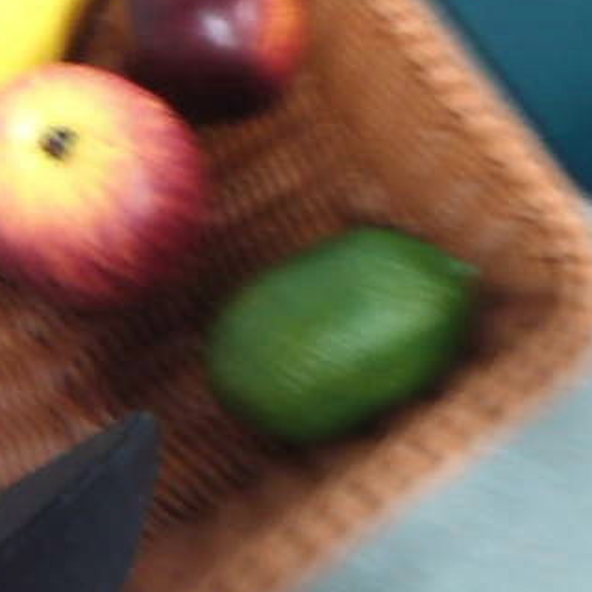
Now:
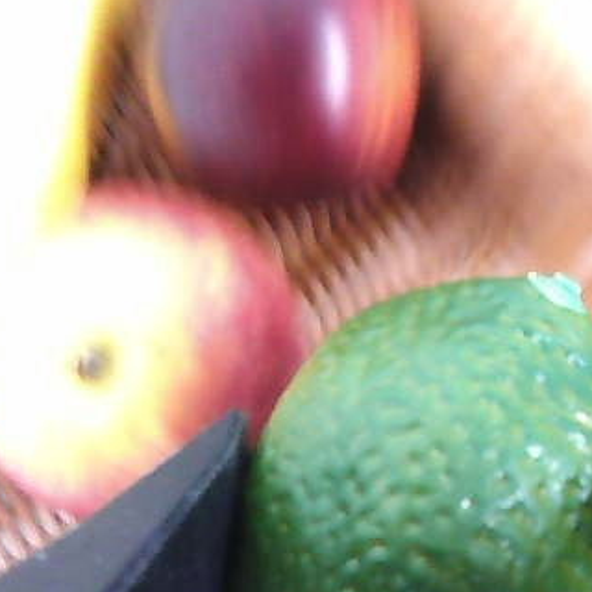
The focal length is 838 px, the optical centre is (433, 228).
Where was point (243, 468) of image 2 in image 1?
on the gripper
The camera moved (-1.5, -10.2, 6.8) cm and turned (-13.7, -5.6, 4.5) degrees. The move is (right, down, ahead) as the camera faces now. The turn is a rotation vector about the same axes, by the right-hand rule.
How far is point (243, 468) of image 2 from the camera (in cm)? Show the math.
Same point in image 1: it moves with the camera, so can't triangulate
Depth by eye ≈ 11.2 cm
